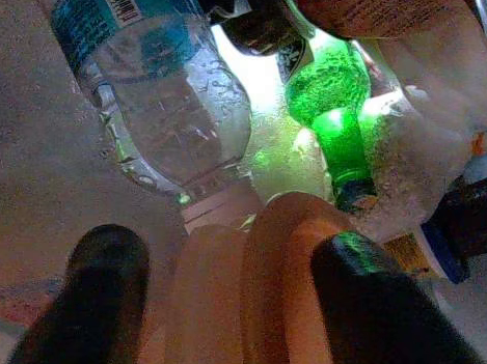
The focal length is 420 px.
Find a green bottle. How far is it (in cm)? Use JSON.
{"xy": [335, 128], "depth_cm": 31.0}
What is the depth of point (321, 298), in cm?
9.1
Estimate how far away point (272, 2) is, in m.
0.259
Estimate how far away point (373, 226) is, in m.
0.314
